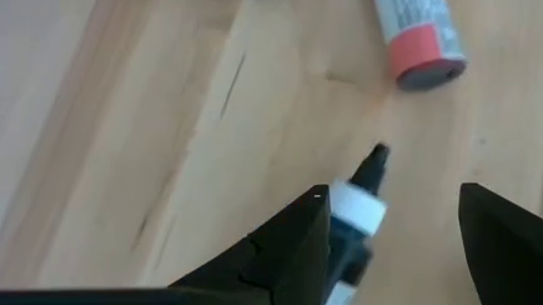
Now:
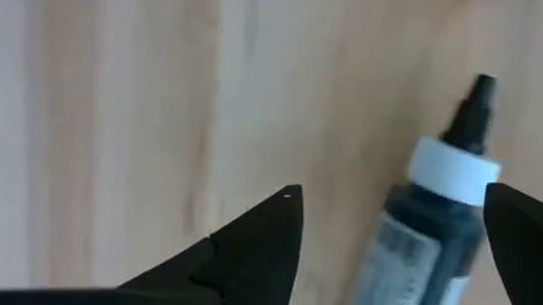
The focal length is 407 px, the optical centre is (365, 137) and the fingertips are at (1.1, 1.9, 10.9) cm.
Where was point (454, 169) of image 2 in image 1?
[355, 204]
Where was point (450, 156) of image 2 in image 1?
[353, 194]
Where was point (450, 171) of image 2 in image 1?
[351, 205]
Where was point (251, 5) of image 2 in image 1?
[233, 83]
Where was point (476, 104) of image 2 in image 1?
[373, 162]
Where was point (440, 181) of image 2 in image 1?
[343, 211]
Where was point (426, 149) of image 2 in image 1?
[337, 188]
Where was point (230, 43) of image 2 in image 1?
[211, 106]
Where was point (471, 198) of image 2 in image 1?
[363, 226]
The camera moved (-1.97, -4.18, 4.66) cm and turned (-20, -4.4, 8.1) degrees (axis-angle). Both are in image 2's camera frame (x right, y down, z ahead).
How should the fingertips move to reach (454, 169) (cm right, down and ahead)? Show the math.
Same point in image 1: (355, 204)
Lens distortion: small
Without the rotation = (355, 204) rotated by (20, 4.4, -8.1) degrees = (386, 59)
Shift in y = 59 - 169 = -110 px
Pixels from centre = 59 - 137 = -78 px
Depth = (focal length * move down - pixels from centre * move ahead) / shift = (407 * (-4.18) - (-78) * 4.66) / (-110) = (-1701.26 - (-363.48)) / (-110) = -1337.78 / (-110) = 12.2 cm
Right of the camera = (x - centre x) * depth / focal length = (454 - 365) * 12.2 / 407 = 2.7 cm
Down from the camera = (y - centre y) * depth / focal length = (169 - 137) * 12.2 / 407 = 1.0 cm
From the fingertips = (right, down, depth) - fingertips = (2.7, 1.0, 12.2) - (1.1, 1.9, 10.9) = (1.6, -0.9, 1.3) cm
Between the fingers? no
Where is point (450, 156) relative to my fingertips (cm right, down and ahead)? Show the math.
Same point in image 1: (353, 194)
Lens distortion: small
Without the rotation = (353, 194) rotated by (20, 4.4, -8.1) degrees = (383, 50)
Shift in y = 50 - 156 = -106 px
Pixels from centre = 50 - 137 = -87 px
Depth = (focal length * move down - pixels from centre * move ahead) / shift = (407 * (-4.18) - (-87) * 4.66) / (-106) = (-1701.26 - (-405.42)) / (-106) = -1295.84 / (-106) = 12.2 cm
Right of the camera = (x - centre x) * depth / focal length = (450 - 365) * 12.2 / 407 = 2.5 cm
Down from the camera = (y - centre y) * depth / focal length = (156 - 137) * 12.2 / 407 = 0.6 cm
From the fingertips = (right, down, depth) - fingertips = (2.5, 0.6, 12.2) - (1.1, 1.9, 10.9) = (1.4, -1.3, 1.3) cm
Between the fingers? no
